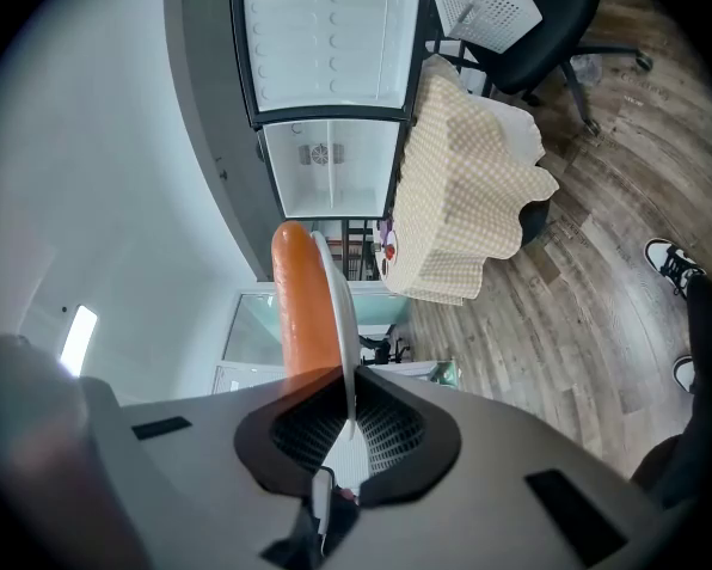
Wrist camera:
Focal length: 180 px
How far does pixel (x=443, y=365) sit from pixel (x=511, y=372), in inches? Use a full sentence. The estimated distance from pixel (x=443, y=365) to pixel (x=511, y=372) is 28.1 inches.
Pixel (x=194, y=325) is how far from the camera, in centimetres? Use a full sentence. Looking through the camera, pixel (x=194, y=325) is about 170.0 centimetres away.
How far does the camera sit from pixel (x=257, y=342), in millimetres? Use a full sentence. The distance between the lens and pixel (x=257, y=342) is 2145 millimetres.
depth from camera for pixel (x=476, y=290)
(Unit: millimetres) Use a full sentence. Seen from the camera, pixel (x=476, y=290) lies at a depth of 495 millimetres.
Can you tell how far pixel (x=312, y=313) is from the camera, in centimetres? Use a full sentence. The z-distance from the camera to pixel (x=312, y=313) is 10.7 centimetres.
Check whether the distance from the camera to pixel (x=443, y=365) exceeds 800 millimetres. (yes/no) Yes
